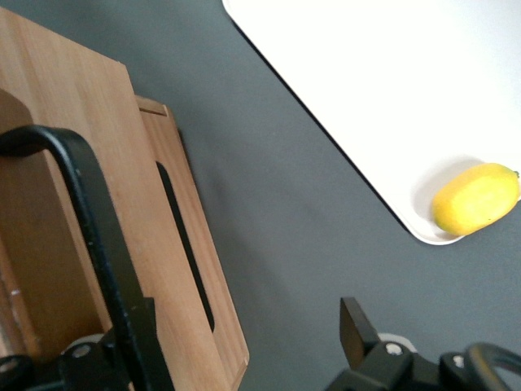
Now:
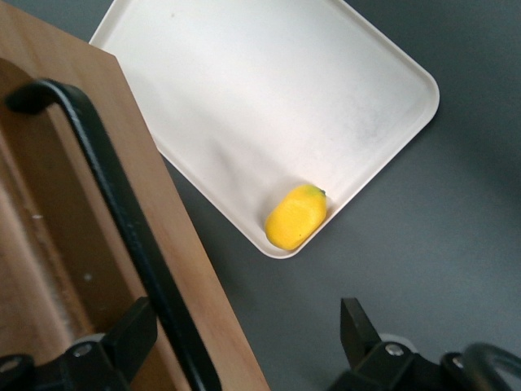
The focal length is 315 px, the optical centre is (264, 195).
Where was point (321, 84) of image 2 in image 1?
out of view
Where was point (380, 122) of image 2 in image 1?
out of view
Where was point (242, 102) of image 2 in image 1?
[419, 59]
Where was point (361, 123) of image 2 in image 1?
out of view
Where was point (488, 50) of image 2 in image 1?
out of view
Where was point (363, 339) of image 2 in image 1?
on the gripper
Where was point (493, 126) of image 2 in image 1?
out of view
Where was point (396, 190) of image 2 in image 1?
out of view
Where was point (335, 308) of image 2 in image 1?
[484, 307]
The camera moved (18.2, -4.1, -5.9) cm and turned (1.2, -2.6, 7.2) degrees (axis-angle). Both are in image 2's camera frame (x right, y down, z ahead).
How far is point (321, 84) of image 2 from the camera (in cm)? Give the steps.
Match in image 1: out of view, so can't triangulate
Estimated depth ≈ 35.1 cm
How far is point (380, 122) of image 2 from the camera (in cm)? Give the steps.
Match in image 1: out of view, so can't triangulate
Estimated depth ≈ 34.1 cm
